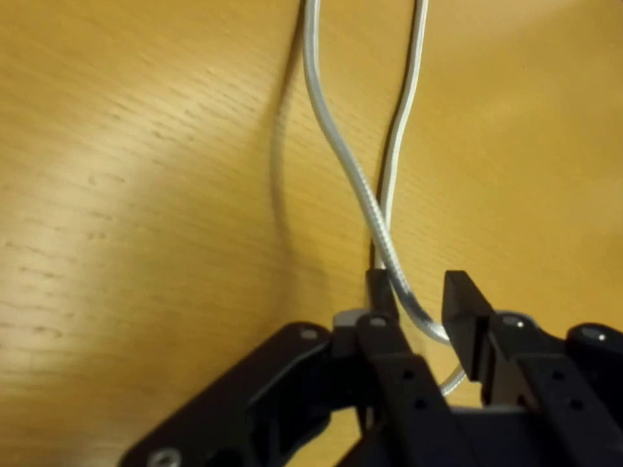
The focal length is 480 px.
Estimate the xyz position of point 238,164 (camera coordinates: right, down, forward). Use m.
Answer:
(-0.028, -0.026, 0.182)

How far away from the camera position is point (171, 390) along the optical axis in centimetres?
15.3

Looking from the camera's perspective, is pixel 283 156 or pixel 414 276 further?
pixel 414 276

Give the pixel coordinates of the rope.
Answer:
(337, 139)

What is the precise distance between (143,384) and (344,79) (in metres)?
0.163

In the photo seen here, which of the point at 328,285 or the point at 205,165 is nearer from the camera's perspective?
the point at 205,165

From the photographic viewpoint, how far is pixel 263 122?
19.3 cm

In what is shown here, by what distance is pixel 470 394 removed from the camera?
0.261 metres

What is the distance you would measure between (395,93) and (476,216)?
0.101m

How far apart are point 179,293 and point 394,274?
0.077 meters

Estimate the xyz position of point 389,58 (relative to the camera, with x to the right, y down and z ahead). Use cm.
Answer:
(4.3, -9.7, 26.1)

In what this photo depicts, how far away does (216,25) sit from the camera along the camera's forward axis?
0.184 metres

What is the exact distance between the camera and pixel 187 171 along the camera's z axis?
0.167 meters

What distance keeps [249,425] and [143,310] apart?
73mm

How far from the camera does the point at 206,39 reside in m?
0.180

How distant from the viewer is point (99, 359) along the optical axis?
0.459 ft

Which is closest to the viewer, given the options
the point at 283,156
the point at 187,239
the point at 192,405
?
the point at 192,405

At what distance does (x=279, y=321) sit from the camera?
185 millimetres
